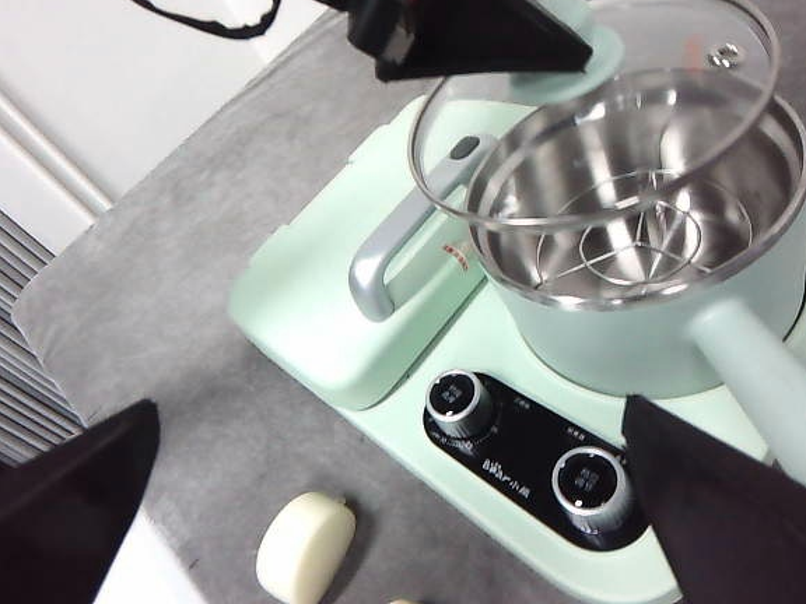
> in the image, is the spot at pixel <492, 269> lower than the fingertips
No.
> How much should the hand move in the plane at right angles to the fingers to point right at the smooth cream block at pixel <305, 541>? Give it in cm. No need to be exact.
Translate 5cm left and 21cm down.
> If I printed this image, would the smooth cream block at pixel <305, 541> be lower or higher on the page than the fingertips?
In the image, the smooth cream block at pixel <305, 541> appears lower than the fingertips.
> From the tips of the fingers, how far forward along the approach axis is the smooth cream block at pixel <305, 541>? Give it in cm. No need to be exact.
Something like 18cm.
